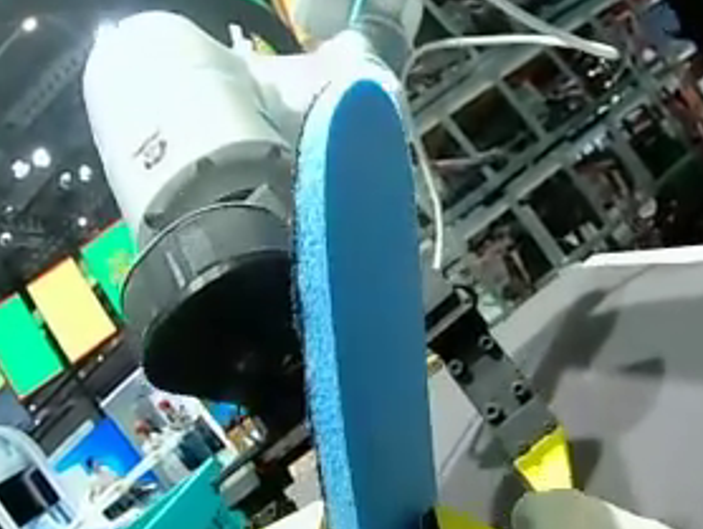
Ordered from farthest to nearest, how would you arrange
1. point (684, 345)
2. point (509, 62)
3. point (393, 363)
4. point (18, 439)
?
point (18, 439)
point (509, 62)
point (684, 345)
point (393, 363)

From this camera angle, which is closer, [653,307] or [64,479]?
[653,307]

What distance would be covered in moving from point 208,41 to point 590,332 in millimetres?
474

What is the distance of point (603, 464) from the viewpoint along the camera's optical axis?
304 millimetres

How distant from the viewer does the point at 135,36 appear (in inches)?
11.80

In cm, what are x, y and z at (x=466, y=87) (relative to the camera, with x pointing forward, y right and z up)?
(223.7, 49.0, 78.8)

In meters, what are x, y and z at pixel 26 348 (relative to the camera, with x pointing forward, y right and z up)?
(5.485, -3.897, -0.891)

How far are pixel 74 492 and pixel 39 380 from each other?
147.7 cm

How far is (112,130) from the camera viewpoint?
263 mm

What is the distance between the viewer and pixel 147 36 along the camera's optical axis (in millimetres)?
297

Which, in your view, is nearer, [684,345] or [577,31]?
[684,345]

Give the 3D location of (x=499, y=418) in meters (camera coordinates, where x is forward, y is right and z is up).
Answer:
(0.170, 0.050, -0.052)

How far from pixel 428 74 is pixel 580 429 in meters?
2.13

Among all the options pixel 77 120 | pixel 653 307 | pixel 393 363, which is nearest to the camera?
pixel 393 363

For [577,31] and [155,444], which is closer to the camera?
[577,31]

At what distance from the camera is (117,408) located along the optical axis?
5794 millimetres

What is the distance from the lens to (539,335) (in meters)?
0.68

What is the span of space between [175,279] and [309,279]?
8.3 cm

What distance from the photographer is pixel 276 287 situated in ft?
0.55

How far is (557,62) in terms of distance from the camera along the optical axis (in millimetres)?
2261

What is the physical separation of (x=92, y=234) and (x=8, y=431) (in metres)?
2.79

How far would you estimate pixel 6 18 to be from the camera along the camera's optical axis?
3.74 metres

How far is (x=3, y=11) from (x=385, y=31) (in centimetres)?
487.5
